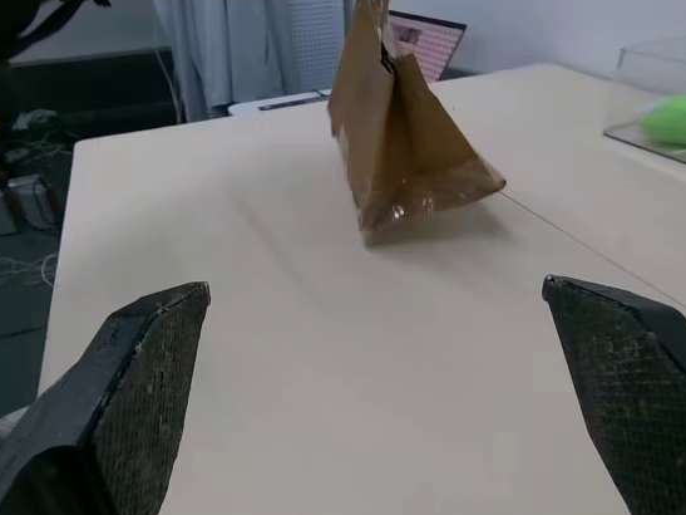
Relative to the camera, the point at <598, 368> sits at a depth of 84 millimeters.
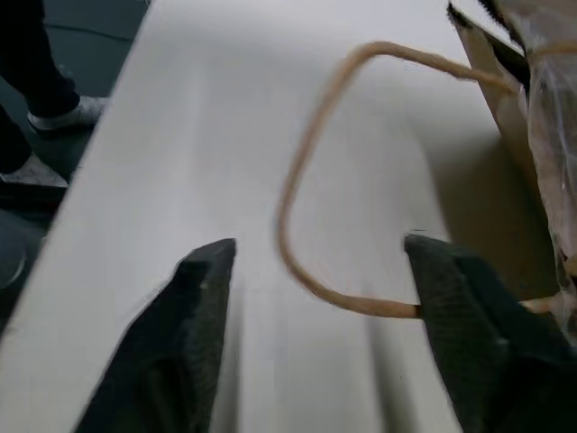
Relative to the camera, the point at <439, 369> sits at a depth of 82 millimeters.
